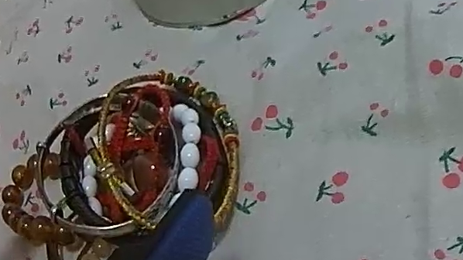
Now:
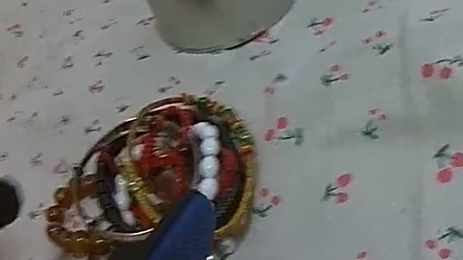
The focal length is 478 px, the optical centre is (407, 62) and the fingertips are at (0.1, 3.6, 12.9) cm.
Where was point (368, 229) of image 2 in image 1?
[368, 234]
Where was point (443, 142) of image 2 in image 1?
[450, 144]
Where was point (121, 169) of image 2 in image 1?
[91, 151]
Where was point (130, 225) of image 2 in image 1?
[98, 215]
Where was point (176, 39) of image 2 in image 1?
[154, 11]
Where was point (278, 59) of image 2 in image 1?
[267, 41]
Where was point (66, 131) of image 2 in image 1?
[28, 102]
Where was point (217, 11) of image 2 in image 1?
out of view
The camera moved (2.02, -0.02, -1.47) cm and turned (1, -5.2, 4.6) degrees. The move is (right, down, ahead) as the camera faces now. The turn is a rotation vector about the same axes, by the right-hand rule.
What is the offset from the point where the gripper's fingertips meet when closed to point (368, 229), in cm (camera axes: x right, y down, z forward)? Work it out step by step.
Same point in image 1: (368, 234)
Lens distortion: small
Corrected for the turn = (368, 234) rotated by (-1, 5.2, -4.6) degrees = (426, 244)
Parallax in x = 426 - 368 = 58 px
Pixels from centre = 426 - 407 = 19 px
Depth = (focal length × move right - pixels from centre × move ahead) / parallax = (478 × 2.02 - 19 × (-1.47)) / 58 = (965.56 - (-27.93)) / 58 = 993.49 / 58 = 17.1 cm
Right of the camera ≈ -1.5 cm
Down from the camera ≈ 6.3 cm
Offset = (right, down, depth) - fingertips = (-1.5, 6.3, 17.1) - (0.1, 3.6, 12.9) = (-1.6, 2.7, 4.2) cm
Between the fingers? no
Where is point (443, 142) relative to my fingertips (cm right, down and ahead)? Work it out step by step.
Same point in image 1: (450, 144)
Lens distortion: small
Corrected for the turn = (450, 144) rotated by (-1, 5.2, -4.6) degrees = (501, 148)
Parallax in x = 501 - 443 = 58 px
Pixels from centre = 501 - 407 = 94 px
Depth = (focal length × move right - pixels from centre × move ahead) / parallax = (478 × 2.02 - 94 × (-1.47)) / 58 = (965.56 - (-138.18)) / 58 = 1103.74 / 58 = 19.0 cm
Right of the camera = (x - centre x) × depth / focal length = (443 - 407) × 19.0 / 478 = 1.4 cm
Down from the camera = (y - centre y) × depth / focal length = (142 - 62) × 19.0 / 478 = 3.2 cm
Offset = (right, down, depth) - fingertips = (1.4, 3.2, 19.0) - (0.1, 3.6, 12.9) = (1.3, -0.4, 6.1) cm
Between the fingers? no
